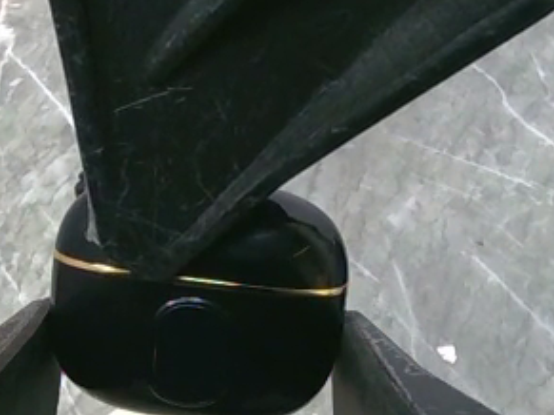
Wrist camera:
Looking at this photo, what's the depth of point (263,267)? The distance from the camera to point (263,267) is 125 millimeters.
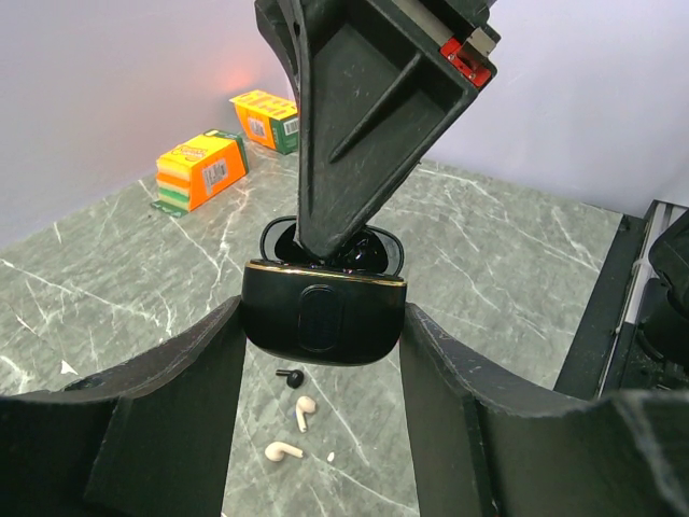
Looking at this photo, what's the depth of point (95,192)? The distance from the camera to point (95,192) is 687 millimeters.
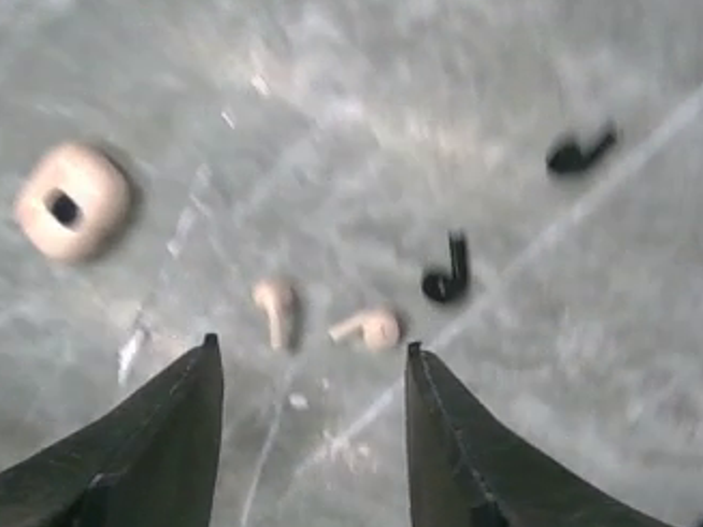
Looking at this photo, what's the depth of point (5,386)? The distance from the camera to point (5,386) is 420 millimeters.
